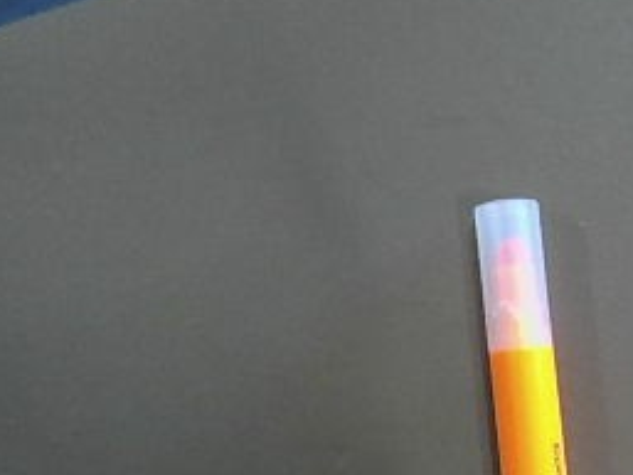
pixel (358, 50) z distance from camera - 0.292 m.
measured distance pixel (392, 254) to pixel (346, 254) - 0.012 m.
camera-to-pixel (498, 419) distance - 0.268 m.
range to pixel (346, 254) - 0.287 m.
pixel (392, 326) observed depth - 0.282 m.
Euclidean distance pixel (392, 326) to pixel (498, 419) - 0.036 m.
line length pixel (358, 50) to pixel (30, 269) - 0.100 m.
estimated depth of pixel (392, 254) - 0.284 m.
